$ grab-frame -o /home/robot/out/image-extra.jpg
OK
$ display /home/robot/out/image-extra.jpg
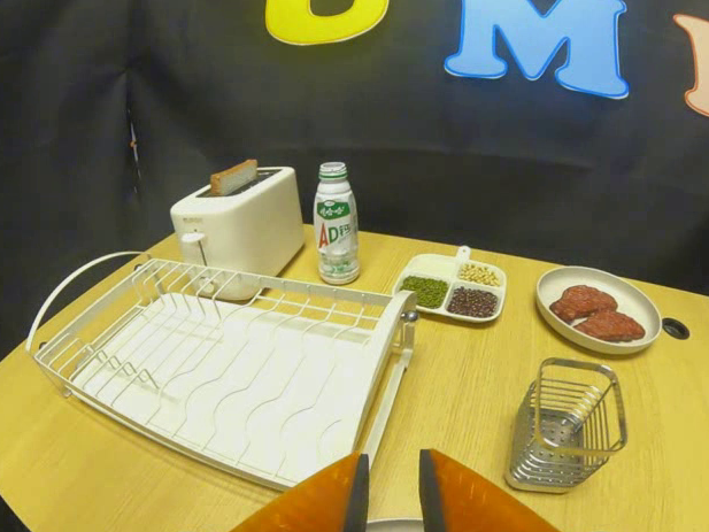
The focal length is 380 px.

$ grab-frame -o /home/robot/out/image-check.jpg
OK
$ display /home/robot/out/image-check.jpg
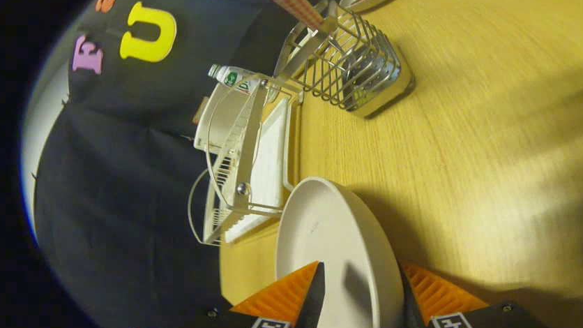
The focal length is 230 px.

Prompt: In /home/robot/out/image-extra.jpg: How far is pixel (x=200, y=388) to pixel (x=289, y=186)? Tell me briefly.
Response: Around 14.8 in.

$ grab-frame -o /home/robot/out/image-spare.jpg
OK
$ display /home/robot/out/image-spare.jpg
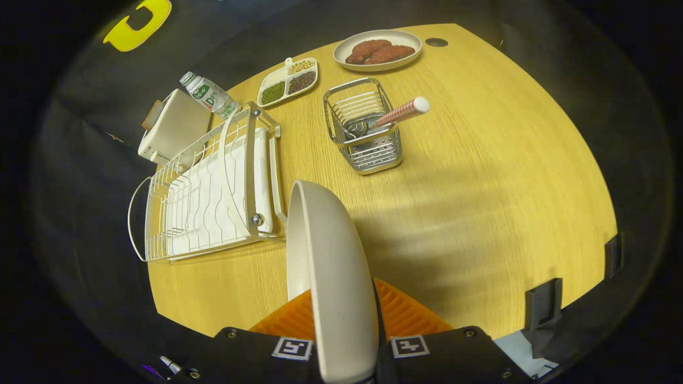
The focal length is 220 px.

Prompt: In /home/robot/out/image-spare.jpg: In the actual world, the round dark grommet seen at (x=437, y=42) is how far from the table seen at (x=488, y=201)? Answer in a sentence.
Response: It's about 18.2 in.

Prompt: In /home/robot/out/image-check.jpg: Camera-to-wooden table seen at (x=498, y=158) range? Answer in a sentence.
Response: The depth is 3.4 in.

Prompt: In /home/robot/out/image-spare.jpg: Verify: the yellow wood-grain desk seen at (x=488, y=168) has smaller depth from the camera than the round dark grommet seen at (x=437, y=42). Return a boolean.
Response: true

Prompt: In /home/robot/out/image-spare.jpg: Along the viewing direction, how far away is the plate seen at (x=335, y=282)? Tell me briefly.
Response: About 3.2 in.

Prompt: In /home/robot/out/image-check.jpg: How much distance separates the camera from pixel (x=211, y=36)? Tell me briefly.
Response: Approximately 25.5 in.

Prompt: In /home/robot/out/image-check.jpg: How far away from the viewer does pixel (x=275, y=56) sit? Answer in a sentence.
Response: That's 28.5 in.

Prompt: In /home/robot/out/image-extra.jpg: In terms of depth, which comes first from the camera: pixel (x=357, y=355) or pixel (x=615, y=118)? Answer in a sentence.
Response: I'd say pixel (x=357, y=355).

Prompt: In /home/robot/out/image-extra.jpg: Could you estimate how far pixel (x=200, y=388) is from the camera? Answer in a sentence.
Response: It's 14.6 in away.

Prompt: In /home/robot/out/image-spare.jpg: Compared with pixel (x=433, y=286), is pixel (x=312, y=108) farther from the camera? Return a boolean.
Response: true

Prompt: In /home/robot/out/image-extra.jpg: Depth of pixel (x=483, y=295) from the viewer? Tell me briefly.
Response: Maybe 20.3 in.

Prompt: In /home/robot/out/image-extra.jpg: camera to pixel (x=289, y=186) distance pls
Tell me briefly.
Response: Somewhere near 23.4 in.

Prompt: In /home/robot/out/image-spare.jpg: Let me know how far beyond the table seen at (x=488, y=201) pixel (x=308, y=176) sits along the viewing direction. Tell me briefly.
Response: 4.4 in more distance.

